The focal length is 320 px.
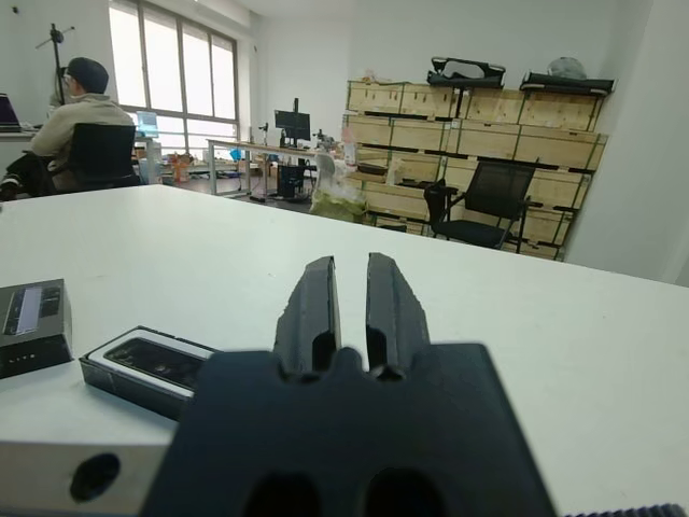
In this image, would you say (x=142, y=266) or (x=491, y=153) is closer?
(x=142, y=266)

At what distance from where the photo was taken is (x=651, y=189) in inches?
77.79

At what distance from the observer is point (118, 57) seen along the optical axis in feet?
10.680

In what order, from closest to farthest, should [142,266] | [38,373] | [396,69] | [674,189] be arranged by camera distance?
[38,373] < [142,266] < [674,189] < [396,69]

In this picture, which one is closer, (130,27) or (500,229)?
(500,229)

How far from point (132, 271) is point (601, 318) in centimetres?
60.3

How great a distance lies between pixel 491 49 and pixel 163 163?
3629mm

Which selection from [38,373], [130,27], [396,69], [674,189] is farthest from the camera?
[130,27]

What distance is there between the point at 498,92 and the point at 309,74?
249.8 centimetres

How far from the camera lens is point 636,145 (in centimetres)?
196.8

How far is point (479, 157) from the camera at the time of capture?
2472mm

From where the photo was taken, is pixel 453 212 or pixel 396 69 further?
pixel 396 69

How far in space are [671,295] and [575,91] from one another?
7.832ft

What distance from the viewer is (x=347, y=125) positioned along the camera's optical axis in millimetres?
2878

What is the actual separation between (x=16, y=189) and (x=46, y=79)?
156.8cm

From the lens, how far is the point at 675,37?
1.746 m

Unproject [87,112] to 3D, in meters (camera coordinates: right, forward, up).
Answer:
(-1.440, 1.680, 0.880)

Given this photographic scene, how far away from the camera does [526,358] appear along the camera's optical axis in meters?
0.309

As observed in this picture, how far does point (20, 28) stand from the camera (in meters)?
2.358

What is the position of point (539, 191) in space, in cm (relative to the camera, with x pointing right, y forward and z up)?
(137.1, 237.8, 63.5)

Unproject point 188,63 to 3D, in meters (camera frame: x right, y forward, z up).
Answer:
(-2.115, 4.011, 2.704)

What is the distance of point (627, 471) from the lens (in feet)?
0.655

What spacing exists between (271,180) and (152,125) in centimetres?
142.9
